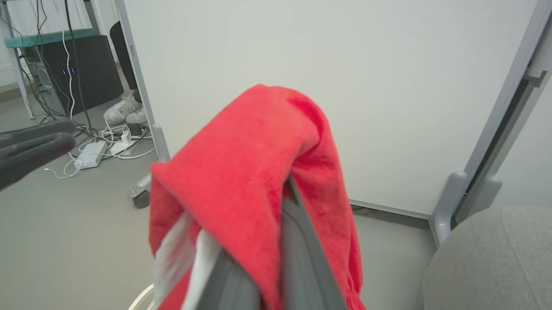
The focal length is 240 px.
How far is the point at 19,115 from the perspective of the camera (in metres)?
1.514

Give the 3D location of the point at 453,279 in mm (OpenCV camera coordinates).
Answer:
(275, 194, 351)

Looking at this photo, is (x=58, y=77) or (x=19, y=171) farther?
(x=58, y=77)

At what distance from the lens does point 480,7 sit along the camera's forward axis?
0.423m

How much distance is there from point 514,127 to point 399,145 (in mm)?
239

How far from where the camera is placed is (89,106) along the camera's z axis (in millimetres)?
1634

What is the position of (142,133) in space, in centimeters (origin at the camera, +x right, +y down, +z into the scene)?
(-73.8, -11.8, 128.3)

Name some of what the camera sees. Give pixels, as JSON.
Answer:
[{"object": "jersey", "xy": [256, 178]}]

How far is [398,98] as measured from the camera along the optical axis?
55.0 cm

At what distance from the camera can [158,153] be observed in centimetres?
88.6

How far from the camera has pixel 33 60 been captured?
1289 mm

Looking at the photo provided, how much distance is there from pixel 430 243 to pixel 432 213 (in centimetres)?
9.2

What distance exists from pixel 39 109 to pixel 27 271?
1.480 meters

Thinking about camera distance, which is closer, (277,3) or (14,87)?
(277,3)

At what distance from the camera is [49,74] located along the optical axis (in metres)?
1.311

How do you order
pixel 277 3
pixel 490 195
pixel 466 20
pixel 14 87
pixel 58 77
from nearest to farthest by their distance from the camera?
pixel 466 20, pixel 277 3, pixel 490 195, pixel 58 77, pixel 14 87

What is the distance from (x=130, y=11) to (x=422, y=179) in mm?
937

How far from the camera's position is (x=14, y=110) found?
1603mm
